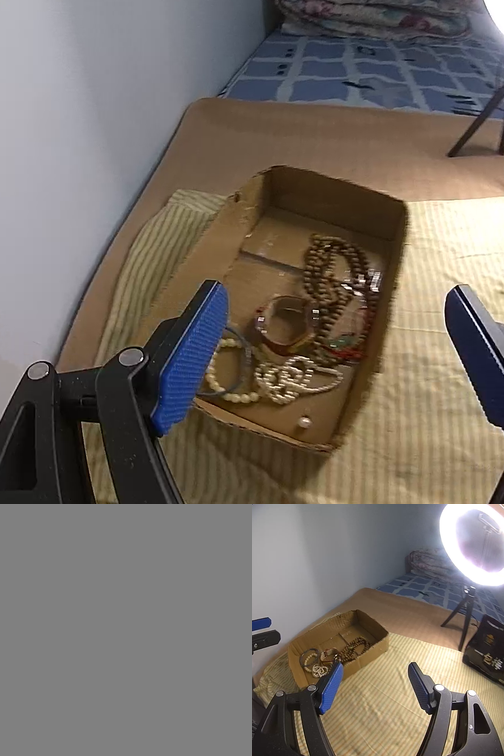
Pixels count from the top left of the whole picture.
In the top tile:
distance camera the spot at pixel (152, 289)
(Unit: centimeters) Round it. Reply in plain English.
From the viewpoint of this photo, the spot at pixel (152, 289) is 36 centimeters away.
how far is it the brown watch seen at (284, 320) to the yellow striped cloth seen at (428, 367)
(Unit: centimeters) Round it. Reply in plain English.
In the real scene, the brown watch seen at (284, 320) and the yellow striped cloth seen at (428, 367) are separated by 14 centimeters, point to point.
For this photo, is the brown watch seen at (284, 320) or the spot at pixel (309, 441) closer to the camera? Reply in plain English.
Checking the brown watch seen at (284, 320) against the spot at pixel (309, 441), the one with less depth is the spot at pixel (309, 441).
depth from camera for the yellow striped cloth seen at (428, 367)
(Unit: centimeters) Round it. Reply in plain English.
The image puts the yellow striped cloth seen at (428, 367) at a depth of 28 centimeters.
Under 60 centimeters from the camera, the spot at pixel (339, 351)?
Yep.
